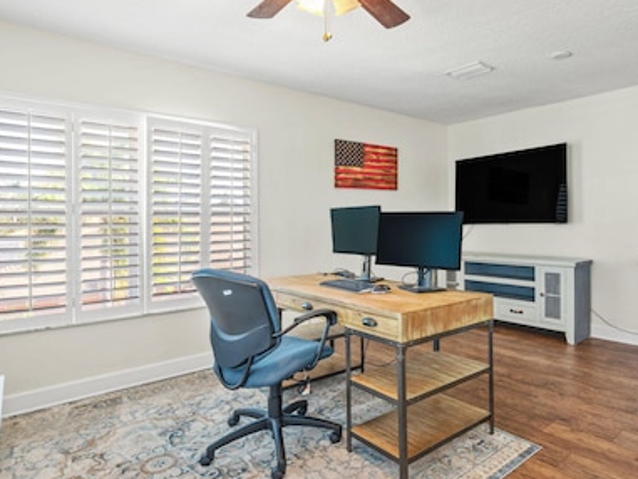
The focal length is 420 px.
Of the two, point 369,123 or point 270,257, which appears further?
point 369,123

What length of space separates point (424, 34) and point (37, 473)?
3407 millimetres

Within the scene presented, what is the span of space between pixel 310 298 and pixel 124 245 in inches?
64.1

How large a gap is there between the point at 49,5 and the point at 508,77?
11.5ft

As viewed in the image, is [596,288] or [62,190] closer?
[62,190]

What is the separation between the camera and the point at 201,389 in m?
3.34

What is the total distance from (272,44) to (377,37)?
2.58ft

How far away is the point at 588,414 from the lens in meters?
2.56

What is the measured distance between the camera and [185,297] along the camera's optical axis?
364 cm

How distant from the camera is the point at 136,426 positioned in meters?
2.81

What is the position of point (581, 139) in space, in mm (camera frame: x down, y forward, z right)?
(-1088, 4151, 2876)

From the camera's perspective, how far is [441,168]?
5.59 meters

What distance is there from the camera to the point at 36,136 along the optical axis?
3031 millimetres

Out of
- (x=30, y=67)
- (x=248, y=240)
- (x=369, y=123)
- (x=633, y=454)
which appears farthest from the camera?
(x=369, y=123)

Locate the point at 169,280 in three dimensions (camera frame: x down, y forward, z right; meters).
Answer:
(0.31, 3.56, -1.17)

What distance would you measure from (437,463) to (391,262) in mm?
1142

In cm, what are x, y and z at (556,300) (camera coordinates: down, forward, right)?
(62, 406, 247)

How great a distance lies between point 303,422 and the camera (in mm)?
2463

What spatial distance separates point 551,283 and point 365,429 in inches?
113

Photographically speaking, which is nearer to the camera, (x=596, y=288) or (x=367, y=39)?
(x=367, y=39)

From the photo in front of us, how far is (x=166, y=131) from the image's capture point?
3486 mm

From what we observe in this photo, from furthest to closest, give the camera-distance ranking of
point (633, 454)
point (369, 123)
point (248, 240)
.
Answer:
point (369, 123)
point (248, 240)
point (633, 454)

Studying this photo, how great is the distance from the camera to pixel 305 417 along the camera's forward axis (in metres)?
2.50
